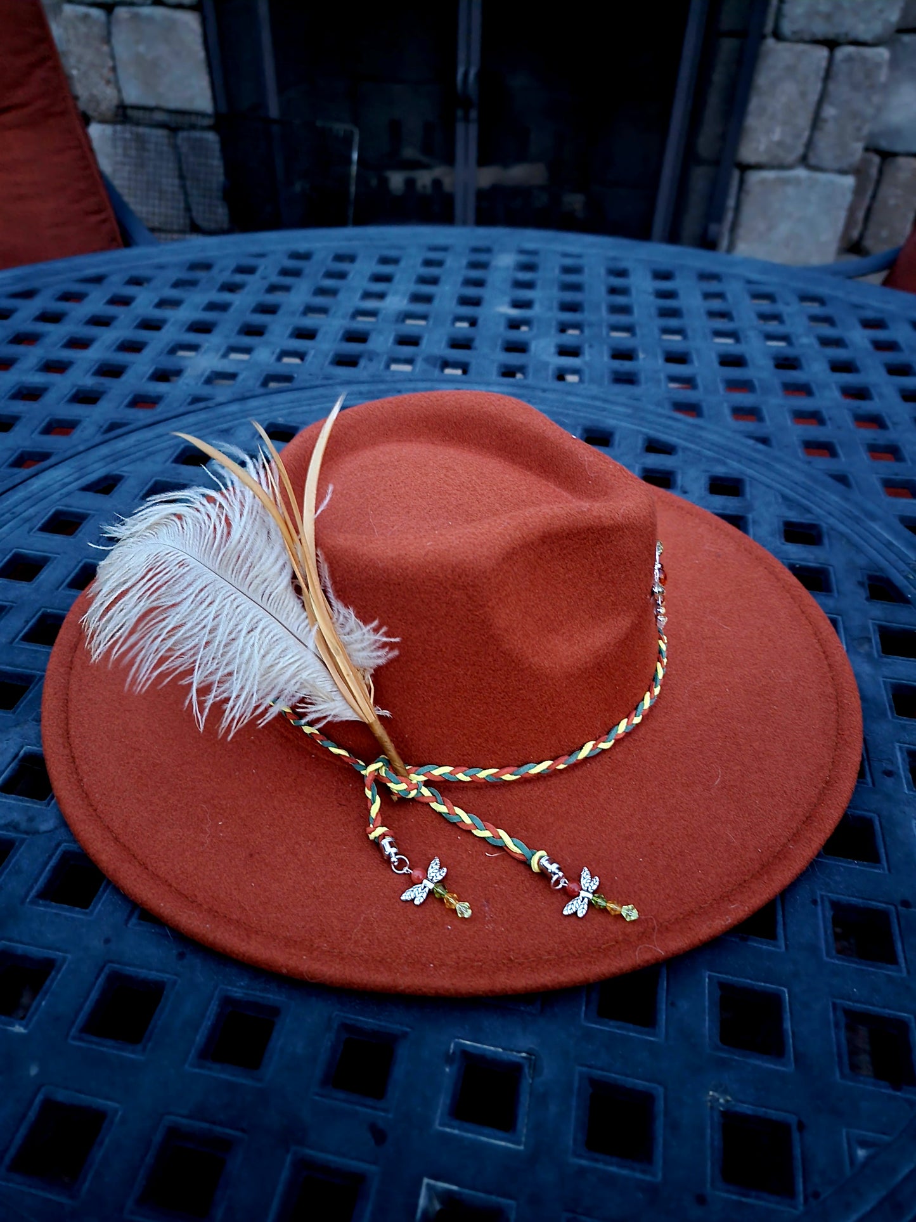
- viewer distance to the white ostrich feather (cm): 47.8
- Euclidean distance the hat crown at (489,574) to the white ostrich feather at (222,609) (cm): 12.8
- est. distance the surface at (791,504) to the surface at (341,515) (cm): 33.7
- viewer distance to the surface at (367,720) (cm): 45.5
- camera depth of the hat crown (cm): 43.3
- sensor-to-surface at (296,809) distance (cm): 46.3
